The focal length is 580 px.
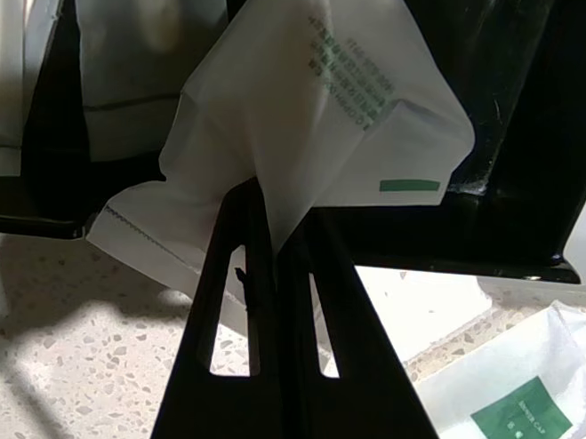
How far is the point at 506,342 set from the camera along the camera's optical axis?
0.218 m

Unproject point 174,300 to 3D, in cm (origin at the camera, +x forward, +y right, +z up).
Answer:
(21.0, -4.4, -3.0)

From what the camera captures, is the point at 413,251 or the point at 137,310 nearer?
the point at 413,251

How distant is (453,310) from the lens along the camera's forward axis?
22.9cm

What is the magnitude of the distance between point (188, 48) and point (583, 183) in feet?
0.343

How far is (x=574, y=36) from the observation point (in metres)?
0.160

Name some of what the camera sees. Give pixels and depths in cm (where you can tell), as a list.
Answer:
- small plain sachet (321, 87)
- squarish green-labelled sachet (519, 420): 22.4 cm

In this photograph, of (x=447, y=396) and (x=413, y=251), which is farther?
(x=447, y=396)

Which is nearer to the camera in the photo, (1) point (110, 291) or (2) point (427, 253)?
(2) point (427, 253)

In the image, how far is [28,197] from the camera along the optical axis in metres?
0.139

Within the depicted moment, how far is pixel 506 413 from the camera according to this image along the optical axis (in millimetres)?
222

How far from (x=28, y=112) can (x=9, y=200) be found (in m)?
0.032

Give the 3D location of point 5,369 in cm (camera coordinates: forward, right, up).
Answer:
(21.3, -11.2, -5.8)

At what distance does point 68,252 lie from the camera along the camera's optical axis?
0.196 meters

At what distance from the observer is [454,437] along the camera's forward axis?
22.5cm

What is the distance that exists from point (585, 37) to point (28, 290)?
0.189m

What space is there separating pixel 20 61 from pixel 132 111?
33 millimetres

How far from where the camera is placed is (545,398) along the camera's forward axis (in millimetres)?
224
